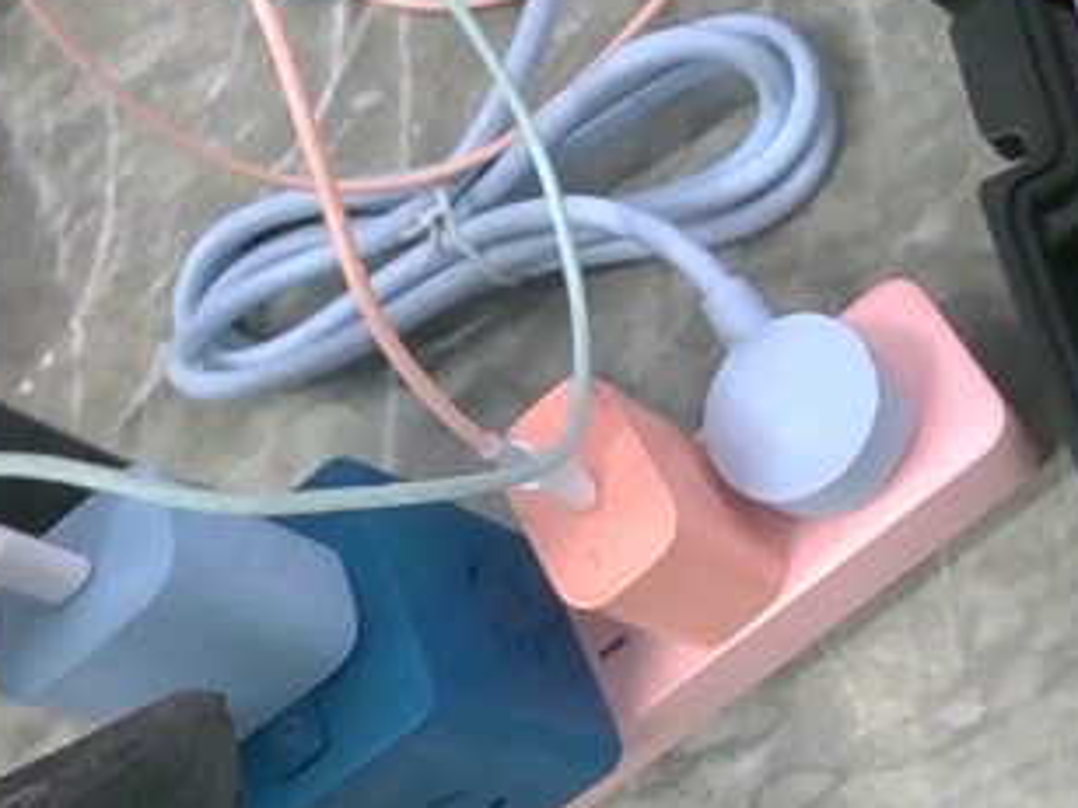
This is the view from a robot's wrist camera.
The grey round plug, as compared with the dark blue cube adapter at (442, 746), is found further to the right in the image.
If the robot picked up the dark blue cube adapter, it would carry it to the pink power strip by moving it to the right in the frame.
Vertical direction of the pink power strip from the grey round plug in the frame: down
The dark blue cube adapter is the target; the vertical direction the grey round plug needs to travel in the image is down.
